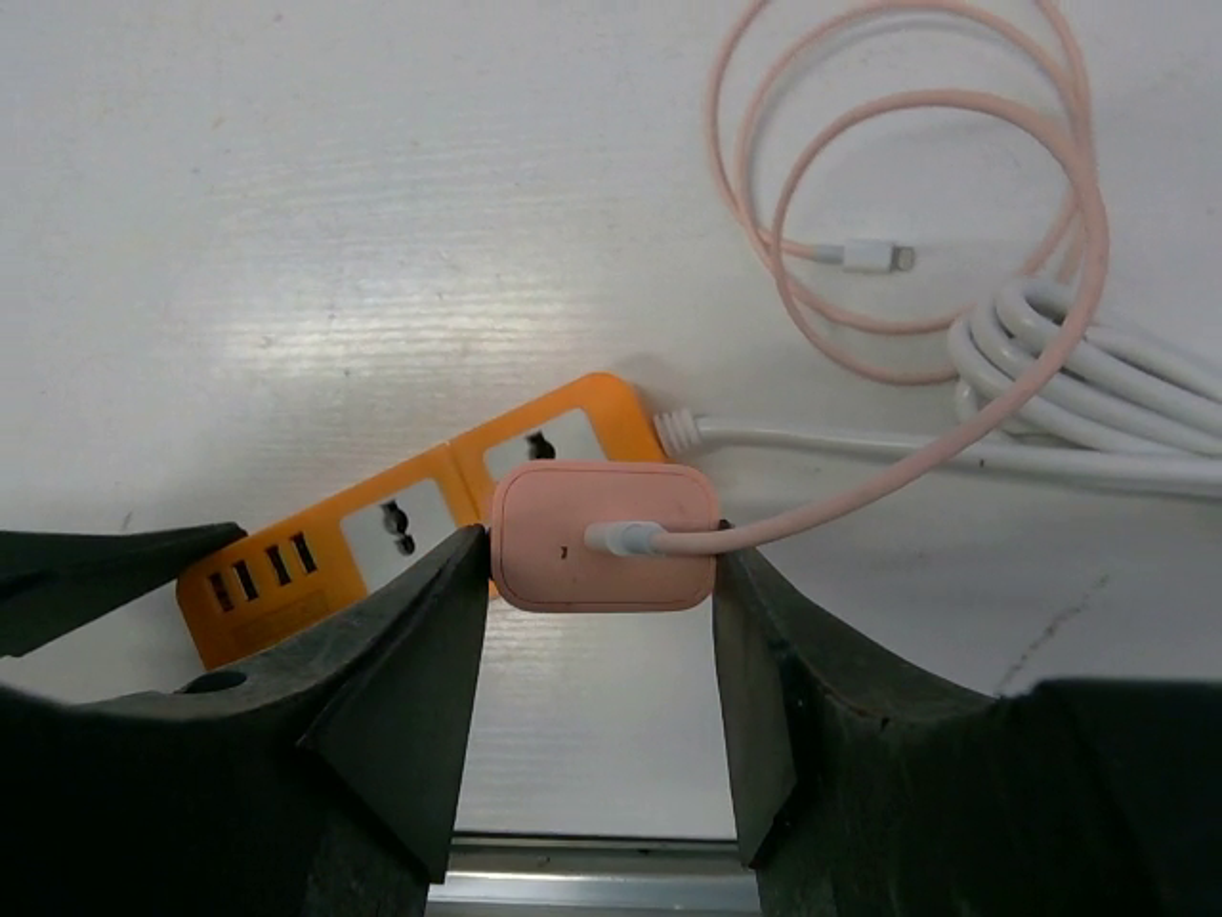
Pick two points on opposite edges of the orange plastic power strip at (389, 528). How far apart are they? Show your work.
True span ≈ 15.8 cm
Endpoints: (188, 624), (644, 409)
Span in the image = √((644 - 188)² + (624 - 409)²) = 504 px
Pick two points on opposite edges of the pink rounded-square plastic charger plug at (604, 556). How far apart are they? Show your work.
True span ≈ 2.8 cm
Endpoints: (603, 612), (606, 463)
Span in the image = √((606 - 603)² + (612 - 463)²) = 149 px
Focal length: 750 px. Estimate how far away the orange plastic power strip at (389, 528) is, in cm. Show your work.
Distance = focal length × true span / span in the image = 750 × 15.8 / 504 = 23.5 cm
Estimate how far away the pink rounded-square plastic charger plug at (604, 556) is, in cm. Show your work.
Distance = focal length × true span / span in the image = 750 × 2.8 / 149 = 14.1 cm
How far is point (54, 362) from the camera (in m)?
0.272
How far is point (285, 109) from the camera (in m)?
0.258
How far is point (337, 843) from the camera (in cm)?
7.2
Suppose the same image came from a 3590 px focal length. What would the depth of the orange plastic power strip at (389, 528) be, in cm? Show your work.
Distance = focal length × true span / span in the image = 3590 × 15.8 / 504 = 112.5 cm
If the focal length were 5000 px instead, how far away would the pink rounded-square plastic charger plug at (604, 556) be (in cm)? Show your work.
Distance = focal length × true span / span in the image = 5000 × 2.8 / 149 = 94.0 cm
